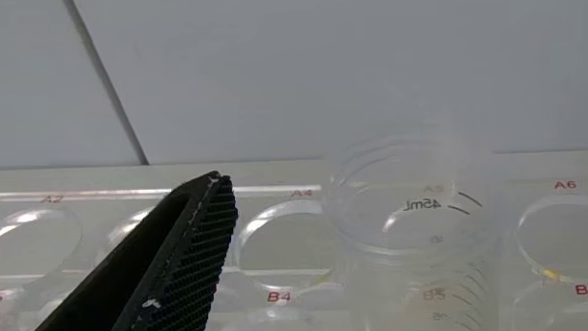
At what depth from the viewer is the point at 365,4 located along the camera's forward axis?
250mm

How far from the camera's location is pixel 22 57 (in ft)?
0.967

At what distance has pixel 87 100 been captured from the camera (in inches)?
11.99

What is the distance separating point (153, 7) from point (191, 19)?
0.015m

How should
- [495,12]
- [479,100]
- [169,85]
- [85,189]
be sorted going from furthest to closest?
[85,189] → [169,85] → [479,100] → [495,12]

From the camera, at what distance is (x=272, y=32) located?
0.265 metres

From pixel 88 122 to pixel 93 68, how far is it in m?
0.031

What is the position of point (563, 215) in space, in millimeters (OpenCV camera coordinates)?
(81, 15, 178)

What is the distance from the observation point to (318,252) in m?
0.231

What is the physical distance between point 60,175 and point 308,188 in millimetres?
126

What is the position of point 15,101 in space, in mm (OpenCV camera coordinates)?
(-120, -27, 311)

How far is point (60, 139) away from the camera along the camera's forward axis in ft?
1.062

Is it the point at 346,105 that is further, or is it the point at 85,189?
the point at 85,189

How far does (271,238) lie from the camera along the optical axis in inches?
9.45

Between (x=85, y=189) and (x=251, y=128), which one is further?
(x=85, y=189)

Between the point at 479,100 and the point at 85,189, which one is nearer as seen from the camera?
the point at 479,100

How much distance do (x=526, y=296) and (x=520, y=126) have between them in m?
0.116

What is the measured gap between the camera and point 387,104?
0.279m

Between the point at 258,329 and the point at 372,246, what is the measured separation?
0.075 meters

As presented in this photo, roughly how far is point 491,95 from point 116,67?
0.160 m

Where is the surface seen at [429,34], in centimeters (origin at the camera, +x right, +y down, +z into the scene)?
(5.5, -5.3, 25.3)

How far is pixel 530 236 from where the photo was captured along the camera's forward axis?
18.3cm

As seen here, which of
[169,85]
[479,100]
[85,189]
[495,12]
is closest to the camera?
[495,12]
